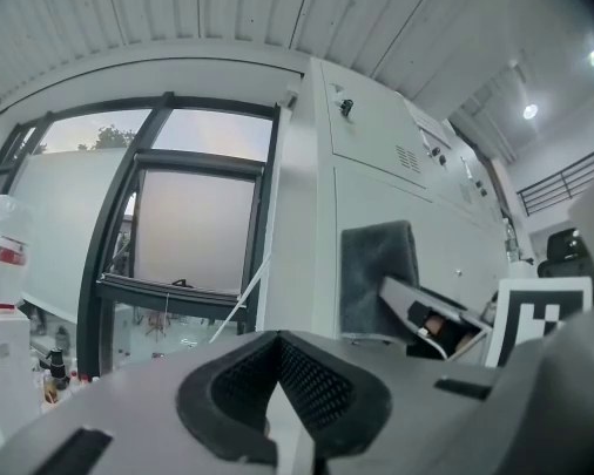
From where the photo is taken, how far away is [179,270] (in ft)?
3.160

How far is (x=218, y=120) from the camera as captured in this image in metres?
1.207

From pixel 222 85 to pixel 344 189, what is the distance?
61.49 inches

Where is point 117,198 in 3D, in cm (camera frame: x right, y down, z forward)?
(-104.5, -24.2, 73.1)

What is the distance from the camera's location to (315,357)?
0.246ft

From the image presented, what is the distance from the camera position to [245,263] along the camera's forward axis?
36.87 inches

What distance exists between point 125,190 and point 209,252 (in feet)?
2.191

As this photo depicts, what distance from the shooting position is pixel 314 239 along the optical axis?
25.0 centimetres

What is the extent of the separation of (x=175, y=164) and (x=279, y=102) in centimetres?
78.0

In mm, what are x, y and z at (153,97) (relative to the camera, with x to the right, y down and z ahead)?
(-1211, -1254, 1013)

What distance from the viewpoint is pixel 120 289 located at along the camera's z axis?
0.629 meters

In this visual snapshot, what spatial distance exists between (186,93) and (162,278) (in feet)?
4.965

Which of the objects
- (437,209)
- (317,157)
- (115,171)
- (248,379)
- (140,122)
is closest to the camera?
(248,379)

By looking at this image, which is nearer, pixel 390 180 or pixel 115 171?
pixel 390 180

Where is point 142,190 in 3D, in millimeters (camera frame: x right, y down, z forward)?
(-1021, -327, 908)

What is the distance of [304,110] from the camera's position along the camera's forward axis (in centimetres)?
42.6

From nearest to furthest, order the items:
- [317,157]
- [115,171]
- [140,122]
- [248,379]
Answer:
[248,379]
[317,157]
[115,171]
[140,122]

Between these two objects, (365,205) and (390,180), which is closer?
(365,205)

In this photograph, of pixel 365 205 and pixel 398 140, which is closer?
pixel 365 205

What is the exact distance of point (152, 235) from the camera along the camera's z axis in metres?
0.927

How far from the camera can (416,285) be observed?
0.170 metres

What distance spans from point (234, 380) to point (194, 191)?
119.7 centimetres

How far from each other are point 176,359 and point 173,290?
0.900 metres
